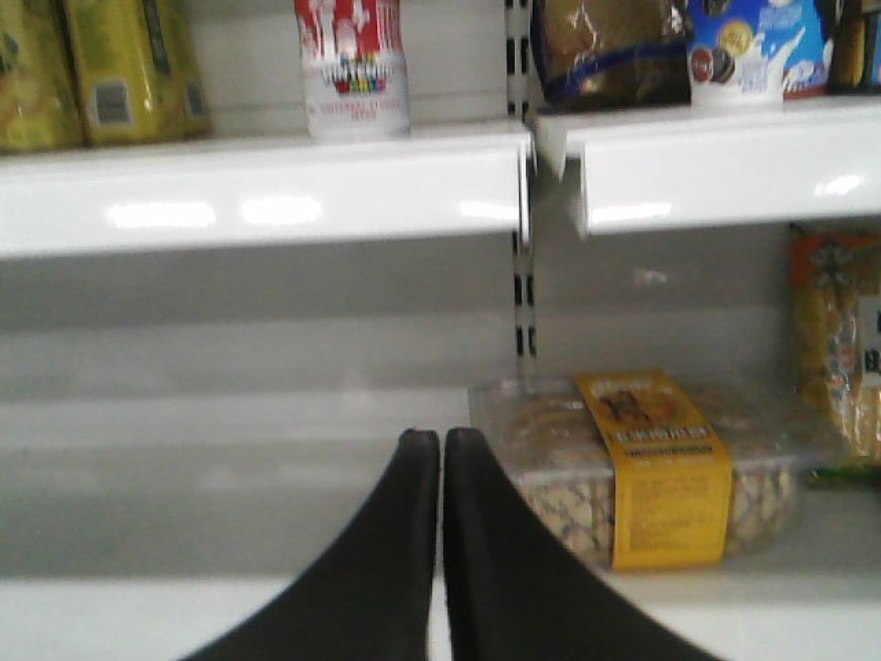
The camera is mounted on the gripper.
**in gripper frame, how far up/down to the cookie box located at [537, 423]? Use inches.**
down: 7.4 in

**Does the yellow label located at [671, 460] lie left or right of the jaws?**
right

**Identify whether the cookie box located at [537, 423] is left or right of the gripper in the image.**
right

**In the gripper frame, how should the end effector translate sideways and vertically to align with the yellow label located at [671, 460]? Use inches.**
right: 5.8 in; down: 6.7 in

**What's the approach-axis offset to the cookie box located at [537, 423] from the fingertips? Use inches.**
around 13.2 in

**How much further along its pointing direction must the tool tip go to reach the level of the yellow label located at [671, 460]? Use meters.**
around 0.262 m

